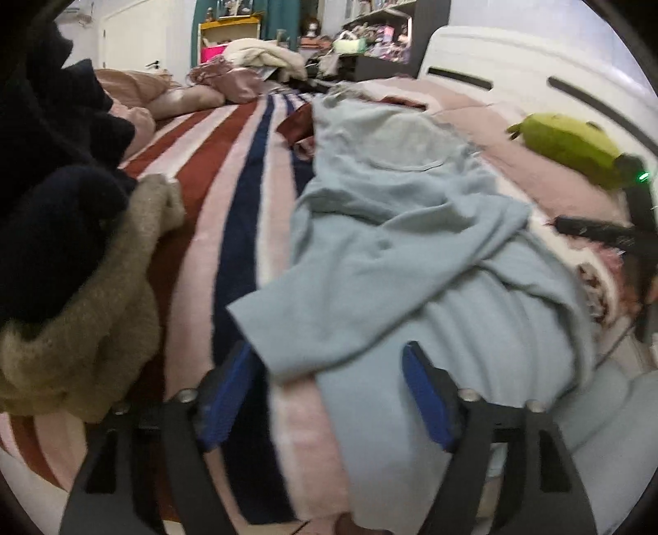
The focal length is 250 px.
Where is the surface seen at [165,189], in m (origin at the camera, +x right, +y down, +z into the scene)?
(-0.146, -0.081, 0.184)

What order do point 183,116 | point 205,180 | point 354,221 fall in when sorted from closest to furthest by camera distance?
point 354,221 < point 205,180 < point 183,116

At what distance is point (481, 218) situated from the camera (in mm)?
224

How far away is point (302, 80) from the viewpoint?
4.789 ft

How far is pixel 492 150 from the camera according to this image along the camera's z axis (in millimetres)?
481

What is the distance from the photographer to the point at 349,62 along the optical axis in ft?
3.734

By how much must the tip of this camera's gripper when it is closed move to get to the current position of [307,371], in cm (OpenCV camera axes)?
(-1.0, 1.4, -0.3)

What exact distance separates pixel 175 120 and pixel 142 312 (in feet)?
2.711

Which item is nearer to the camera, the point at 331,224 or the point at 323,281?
the point at 323,281

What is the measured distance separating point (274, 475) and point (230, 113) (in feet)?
2.866

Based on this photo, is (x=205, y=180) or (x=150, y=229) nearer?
(x=150, y=229)

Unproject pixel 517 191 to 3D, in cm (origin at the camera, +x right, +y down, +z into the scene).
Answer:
(40.3, -18.6, 40.0)

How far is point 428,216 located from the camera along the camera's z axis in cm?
20.6

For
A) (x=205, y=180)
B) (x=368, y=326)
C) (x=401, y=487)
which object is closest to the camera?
(x=401, y=487)

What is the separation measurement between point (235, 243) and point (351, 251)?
0.319 ft

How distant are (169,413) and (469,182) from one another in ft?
1.294

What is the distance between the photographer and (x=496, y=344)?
15.0cm

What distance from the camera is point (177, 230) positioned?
20.9cm

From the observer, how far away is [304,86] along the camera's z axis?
146.5 cm

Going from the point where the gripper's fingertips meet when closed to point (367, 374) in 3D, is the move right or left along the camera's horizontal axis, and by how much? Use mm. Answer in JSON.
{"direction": "right", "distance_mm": 22}

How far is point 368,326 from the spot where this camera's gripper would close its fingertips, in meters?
0.031

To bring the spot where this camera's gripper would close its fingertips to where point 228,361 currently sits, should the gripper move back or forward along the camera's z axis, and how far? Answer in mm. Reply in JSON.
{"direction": "back", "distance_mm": 34}

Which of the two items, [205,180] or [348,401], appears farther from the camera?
[205,180]

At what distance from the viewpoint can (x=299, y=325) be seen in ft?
0.450

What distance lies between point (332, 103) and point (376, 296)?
0.329 meters

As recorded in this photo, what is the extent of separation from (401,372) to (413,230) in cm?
13.1

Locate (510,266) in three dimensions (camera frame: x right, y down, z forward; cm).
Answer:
(17.5, -1.2, 19.5)
